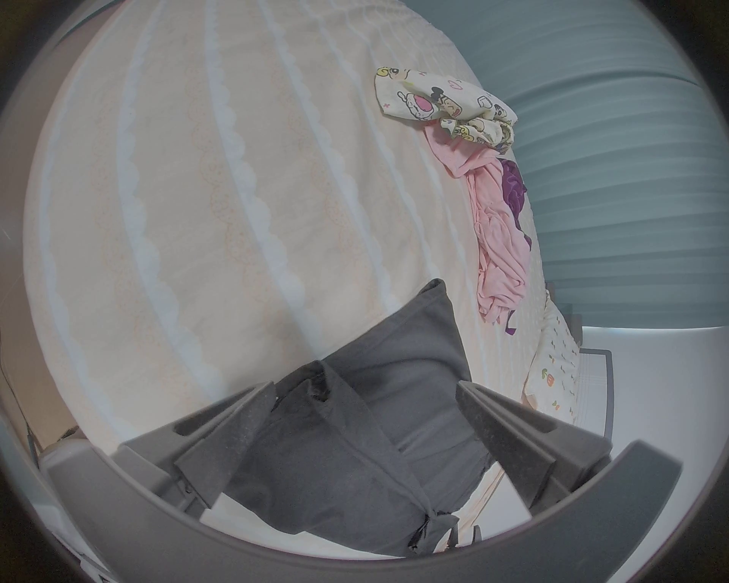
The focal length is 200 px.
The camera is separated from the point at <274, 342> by 13 centimetres.
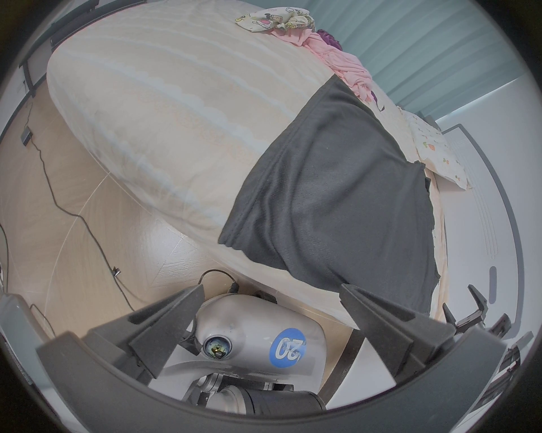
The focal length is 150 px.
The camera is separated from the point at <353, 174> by 16 centimetres.
